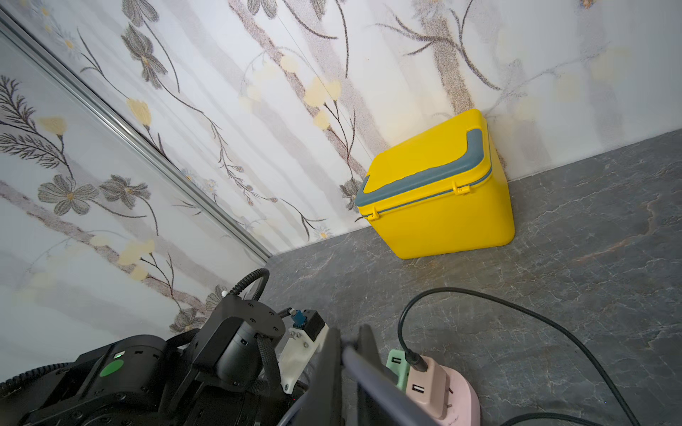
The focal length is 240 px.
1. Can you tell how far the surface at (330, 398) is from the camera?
Roughly 63 millimeters from the viewpoint.
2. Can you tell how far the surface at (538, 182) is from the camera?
Roughly 402 millimeters from the viewpoint.
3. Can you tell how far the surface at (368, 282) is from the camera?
Roughly 495 millimeters from the viewpoint.
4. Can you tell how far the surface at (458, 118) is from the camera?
Roughly 388 millimeters from the viewpoint.
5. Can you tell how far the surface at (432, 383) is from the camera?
Roughly 232 millimeters from the viewpoint.
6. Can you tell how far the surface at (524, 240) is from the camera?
Roughly 351 millimeters from the viewpoint.
